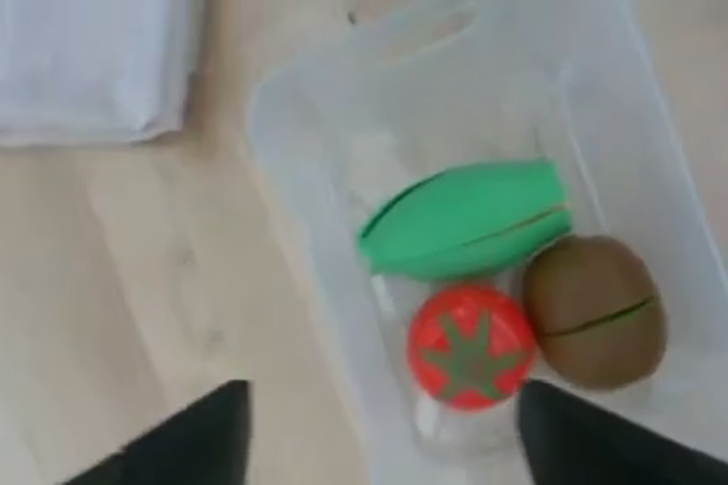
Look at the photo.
The vertical direction in the image that takes the gripper away from the container at [482, 76] is down.
From the camera's view, the hand is located, with respect to the small red tomato-like ball, on the left.
For the kiwi to get to the small red tomato-like ball, it must be dragged across the image to the left.
The gripper lines up with the container at [482, 76] by moving to the right.
For the container at [482, 76] versus the kiwi in the camera frame, the vertical direction is up.
